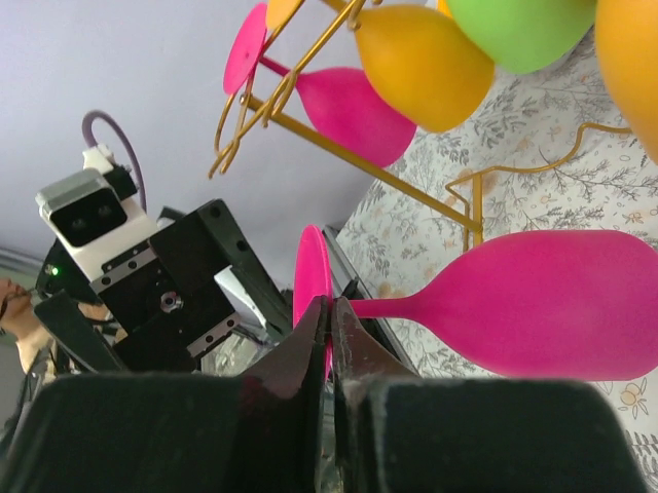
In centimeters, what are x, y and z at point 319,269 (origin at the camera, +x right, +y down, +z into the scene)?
(-0.6, 0.8, 17.0)

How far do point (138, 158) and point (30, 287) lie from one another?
0.313 m

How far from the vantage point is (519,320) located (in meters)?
0.169

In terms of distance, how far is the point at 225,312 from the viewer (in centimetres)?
31.3

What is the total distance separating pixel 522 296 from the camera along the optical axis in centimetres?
17.0

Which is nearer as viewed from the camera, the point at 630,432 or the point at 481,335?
the point at 481,335

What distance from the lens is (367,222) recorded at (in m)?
0.728

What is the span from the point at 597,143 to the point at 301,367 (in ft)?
1.524

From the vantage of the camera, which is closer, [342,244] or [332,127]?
[332,127]

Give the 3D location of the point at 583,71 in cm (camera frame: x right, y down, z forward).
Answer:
(29.5, -21.2, 46.7)

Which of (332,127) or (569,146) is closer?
(332,127)

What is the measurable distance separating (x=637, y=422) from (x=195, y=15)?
72.3cm

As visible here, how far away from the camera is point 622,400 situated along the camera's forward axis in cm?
32.0

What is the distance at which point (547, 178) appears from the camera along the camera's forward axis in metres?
0.454

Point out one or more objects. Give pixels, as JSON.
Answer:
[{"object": "pink wine glass", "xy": [555, 303]}, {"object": "gold wire wine glass rack", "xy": [356, 160]}]

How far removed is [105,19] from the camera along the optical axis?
22.57 inches

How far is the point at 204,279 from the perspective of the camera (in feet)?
0.973

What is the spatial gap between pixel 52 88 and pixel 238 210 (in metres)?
0.342
